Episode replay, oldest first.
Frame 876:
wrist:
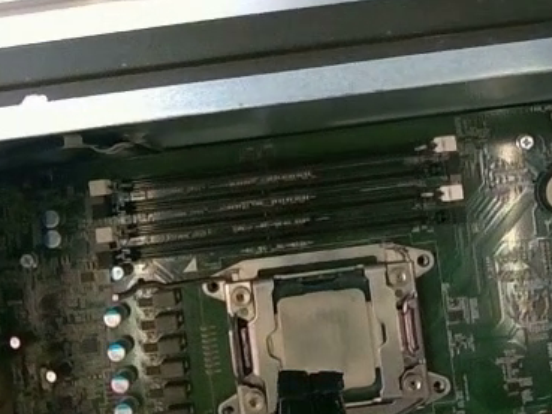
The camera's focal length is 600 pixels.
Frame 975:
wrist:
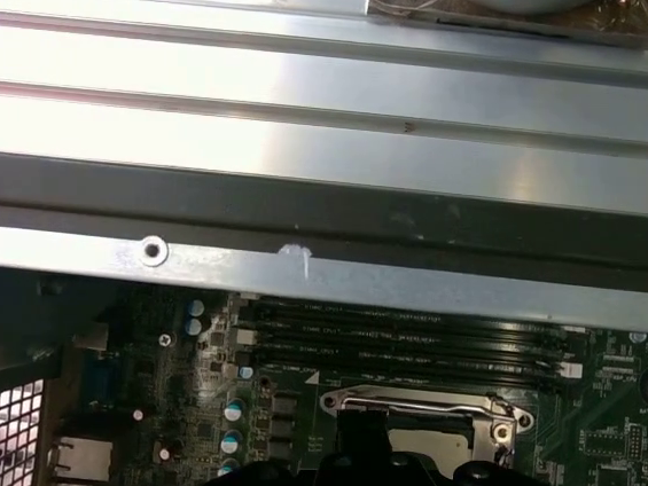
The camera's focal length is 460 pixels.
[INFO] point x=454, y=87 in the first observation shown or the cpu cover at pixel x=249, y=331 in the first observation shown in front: Point x=454, y=87 in the first observation shown.
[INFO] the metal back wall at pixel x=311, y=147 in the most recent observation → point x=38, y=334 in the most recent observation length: 0.157m.
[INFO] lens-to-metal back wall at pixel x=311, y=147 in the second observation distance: 0.250m.
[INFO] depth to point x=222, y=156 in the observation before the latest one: 0.266m.
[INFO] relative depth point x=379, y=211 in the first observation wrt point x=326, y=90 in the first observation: 0.147m.
